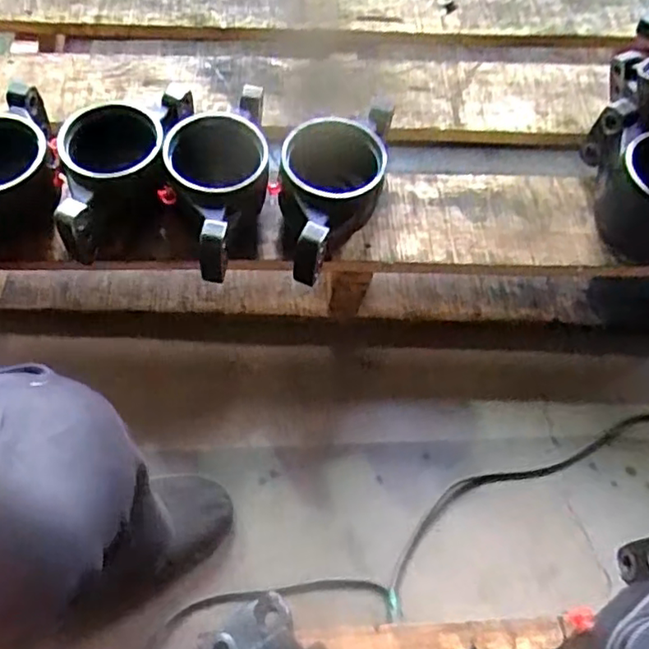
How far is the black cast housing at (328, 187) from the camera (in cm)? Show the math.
Edges: (328, 117), (311, 287)
Actual span ≈ 19.6 cm
Span in pixels = √((328 - 311)² + (287 - 117)²) = 171 px
Focal length ≈ 620 px
Depth = focal length × actual span / span in pixels = 620 × 19.6 / 171 = 71.1 cm
